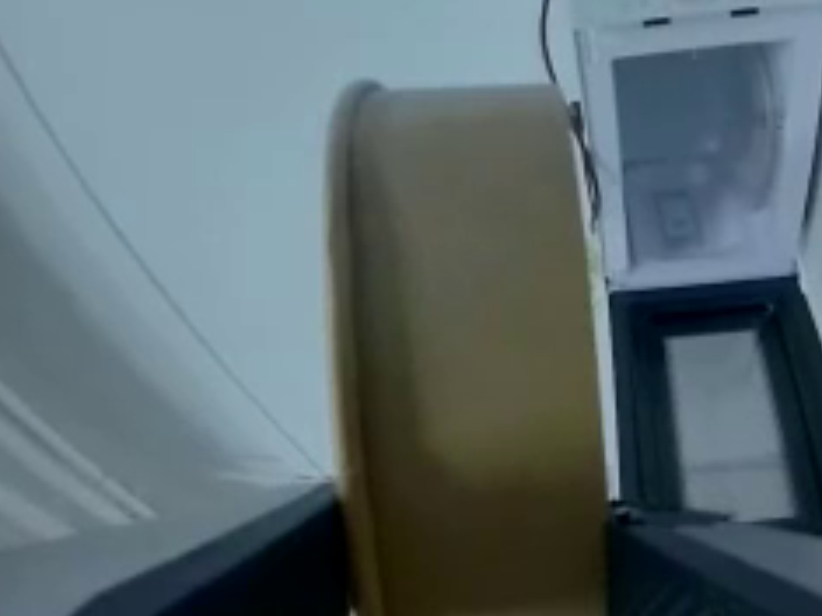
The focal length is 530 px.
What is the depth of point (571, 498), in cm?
9.7
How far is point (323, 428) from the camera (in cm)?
193.7
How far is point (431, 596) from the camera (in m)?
0.095
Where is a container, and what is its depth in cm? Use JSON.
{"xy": [473, 397], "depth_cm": 9.9}
